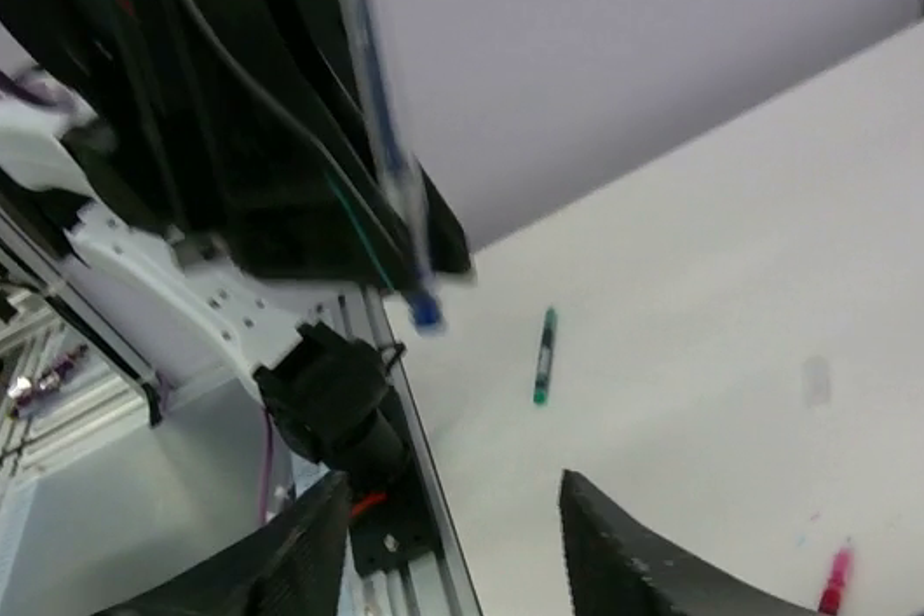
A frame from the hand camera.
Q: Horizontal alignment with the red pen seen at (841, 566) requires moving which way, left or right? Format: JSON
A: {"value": "right"}
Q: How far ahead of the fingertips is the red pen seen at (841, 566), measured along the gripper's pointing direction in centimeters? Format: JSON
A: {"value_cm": 9.5}
